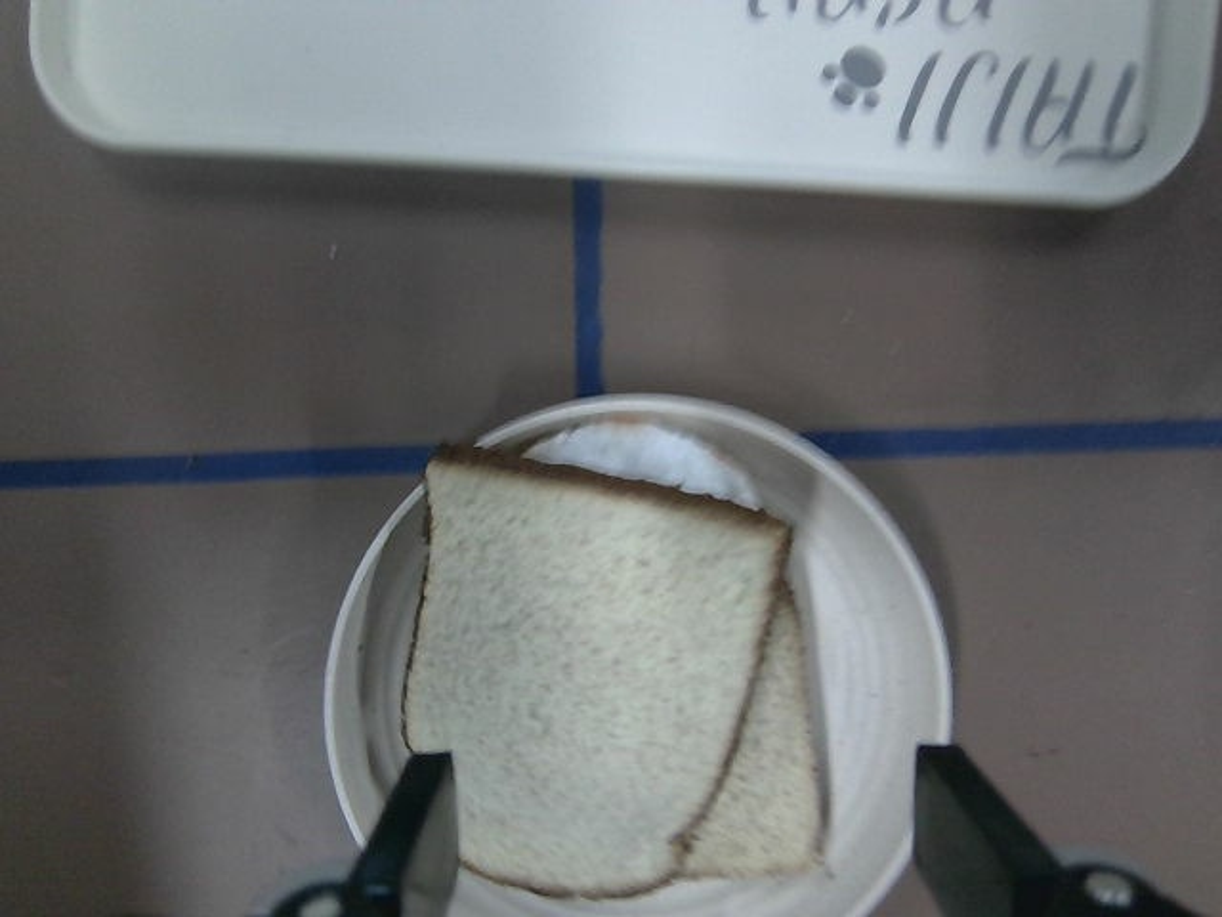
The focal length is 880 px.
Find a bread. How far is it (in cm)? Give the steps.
Pixel: (583, 667)
Endpoints: (413, 651), (743, 717)
Apparent span = √((743 - 413)² + (717 - 651)²) = 337 px
Actual span ≈ 10.1 cm
Depth = focal length × actual span / apparent span = 880 × 10.1 / 337 = 26.4 cm
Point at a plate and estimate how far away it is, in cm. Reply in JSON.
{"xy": [875, 654], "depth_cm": 29.3}
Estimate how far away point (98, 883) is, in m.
0.315
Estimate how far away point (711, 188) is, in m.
0.296
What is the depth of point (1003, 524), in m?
0.300
